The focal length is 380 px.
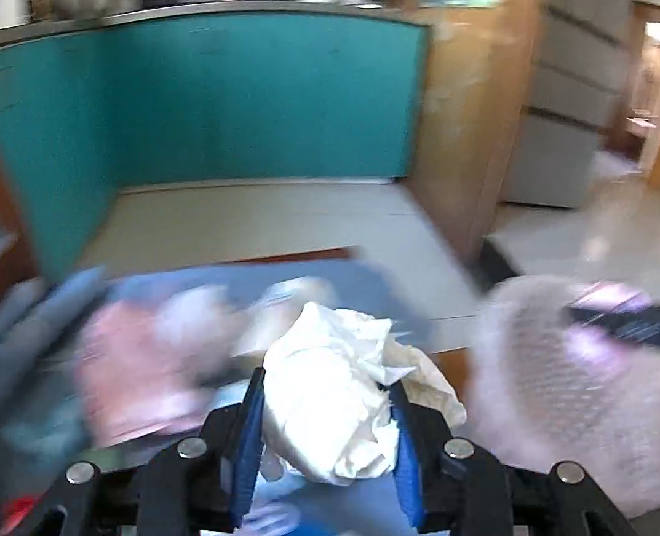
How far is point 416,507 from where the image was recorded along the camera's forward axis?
0.07 meters

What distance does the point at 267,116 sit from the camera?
143.1 centimetres

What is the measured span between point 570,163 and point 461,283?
42.24 inches

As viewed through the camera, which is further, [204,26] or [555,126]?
[555,126]

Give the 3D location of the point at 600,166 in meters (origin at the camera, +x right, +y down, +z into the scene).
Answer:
(2.597, -1.007, 2.860)

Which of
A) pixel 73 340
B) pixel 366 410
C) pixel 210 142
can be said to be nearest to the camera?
pixel 366 410

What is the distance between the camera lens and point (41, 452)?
21.0 centimetres

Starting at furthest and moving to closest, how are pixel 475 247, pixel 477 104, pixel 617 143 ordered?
pixel 617 143 > pixel 475 247 > pixel 477 104

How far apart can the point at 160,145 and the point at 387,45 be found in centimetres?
100.9

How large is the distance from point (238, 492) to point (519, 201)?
6.351 ft

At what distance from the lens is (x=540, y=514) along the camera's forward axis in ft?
0.20

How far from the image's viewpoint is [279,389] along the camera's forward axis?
0.12 metres

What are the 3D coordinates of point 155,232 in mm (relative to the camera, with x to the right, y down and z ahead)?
(-631, -136, 1267)

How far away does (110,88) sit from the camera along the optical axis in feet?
3.92

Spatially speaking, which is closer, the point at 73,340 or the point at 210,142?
the point at 73,340

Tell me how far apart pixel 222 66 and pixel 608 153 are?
449.0 cm

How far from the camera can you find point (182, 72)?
1.24m

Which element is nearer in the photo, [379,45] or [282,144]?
[379,45]

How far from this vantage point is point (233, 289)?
398 mm

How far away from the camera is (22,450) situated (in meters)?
0.22

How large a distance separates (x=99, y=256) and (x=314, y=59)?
108.1 centimetres

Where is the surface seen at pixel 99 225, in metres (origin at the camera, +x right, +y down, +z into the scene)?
(-0.859, -0.166, 1.218)

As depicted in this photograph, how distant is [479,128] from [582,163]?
0.99 m
